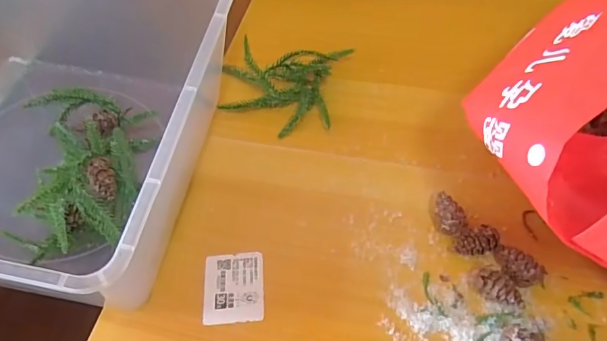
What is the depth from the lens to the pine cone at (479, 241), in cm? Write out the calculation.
Edges: (452, 245), (500, 236)
Actual size across the line of sight ≈ 3.7 cm
Apparent size = √((500 - 452)² + (245 - 236)²) = 49 px
Focal length ≈ 460 px
Depth = focal length × actual size / apparent size = 460 × 3.7 / 49 = 34.7 cm
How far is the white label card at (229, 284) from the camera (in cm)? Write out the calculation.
Edges: (233, 254), (233, 323)
Actual size across the line of sight ≈ 5.7 cm
Apparent size = 323 - 254 = 69 px
Depth = focal length × actual size / apparent size = 460 × 5.7 / 69 = 38.0 cm
